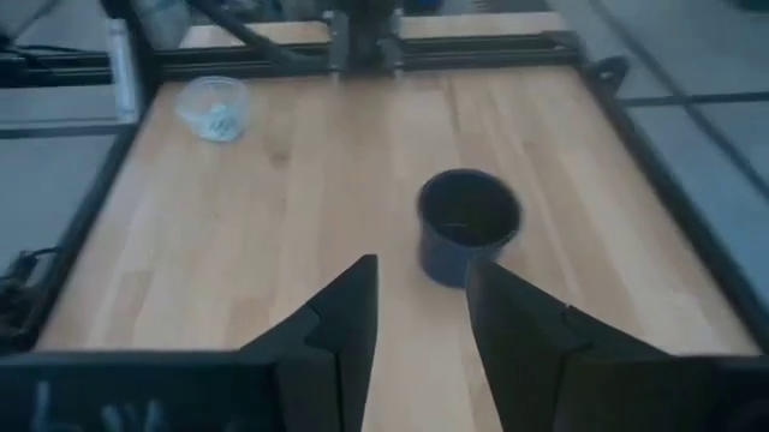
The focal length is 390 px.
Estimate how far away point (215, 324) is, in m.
0.396
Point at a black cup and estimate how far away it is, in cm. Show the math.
Pixel: (469, 208)
Edges: (419, 261), (499, 181)
Size in the image = sqrt((499 - 419)^2 + (261 - 181)^2) = 113 px
Real size ≈ 11.8 cm
Depth = focal length * real size / size in the image = 390 * 11.8 / 113 = 40.7 cm
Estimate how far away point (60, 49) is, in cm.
67.1
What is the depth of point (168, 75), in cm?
65.1
